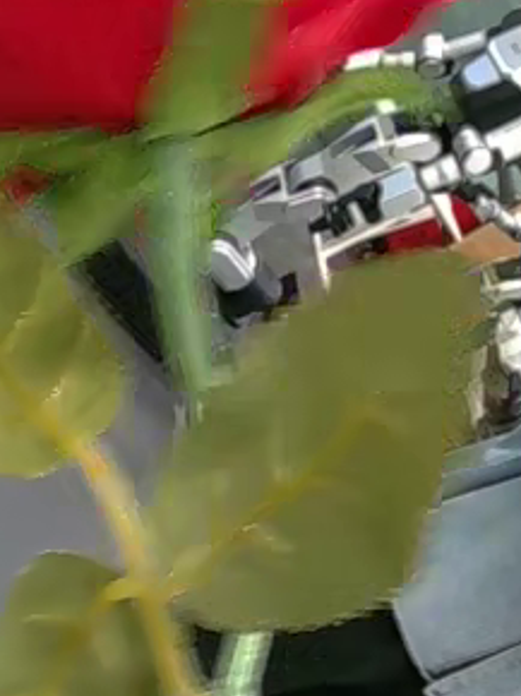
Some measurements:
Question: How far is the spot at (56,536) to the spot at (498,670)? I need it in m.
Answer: 1.183

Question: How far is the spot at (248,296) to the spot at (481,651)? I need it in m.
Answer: 1.970

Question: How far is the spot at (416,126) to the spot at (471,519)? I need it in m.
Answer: 1.745

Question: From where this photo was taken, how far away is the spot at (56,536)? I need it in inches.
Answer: 81.5

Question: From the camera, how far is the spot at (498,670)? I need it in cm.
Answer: 114.1

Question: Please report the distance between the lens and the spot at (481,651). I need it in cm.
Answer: 114.0

